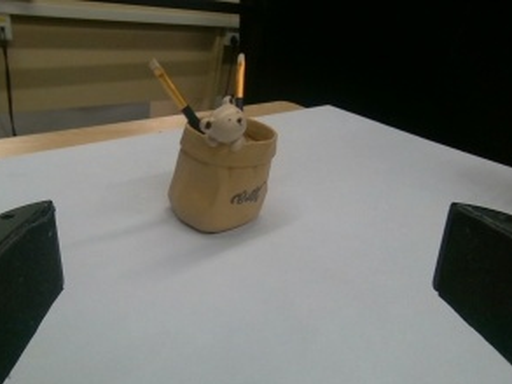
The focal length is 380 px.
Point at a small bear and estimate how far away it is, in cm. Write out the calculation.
Position in the image: (224, 126)
Edge pixels: (208, 143), (244, 115)
Apparent size = √((244 - 208)² + (143 - 115)²) = 46 px
True size ≈ 3.1 cm
Depth = focal length · true size / apparent size = 380 · 3.1 / 46 = 25.6 cm
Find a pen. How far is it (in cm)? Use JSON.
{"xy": [159, 74], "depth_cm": 27.4}
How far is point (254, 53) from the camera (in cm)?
160.7
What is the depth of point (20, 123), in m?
2.265
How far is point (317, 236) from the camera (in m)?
0.325
